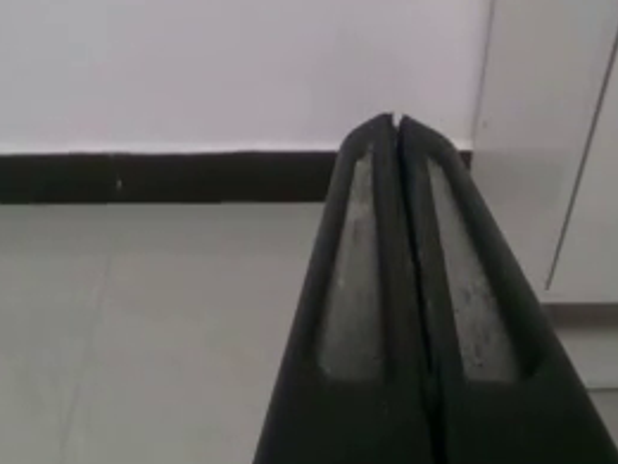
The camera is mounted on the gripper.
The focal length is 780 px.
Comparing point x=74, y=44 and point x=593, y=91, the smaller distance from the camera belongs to point x=593, y=91.
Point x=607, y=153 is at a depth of 44.5cm.
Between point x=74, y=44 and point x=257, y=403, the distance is 33.5cm.
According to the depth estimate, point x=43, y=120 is 69.3cm from the camera.
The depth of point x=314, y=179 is 73.6cm.
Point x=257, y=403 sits 63.0cm from the camera.
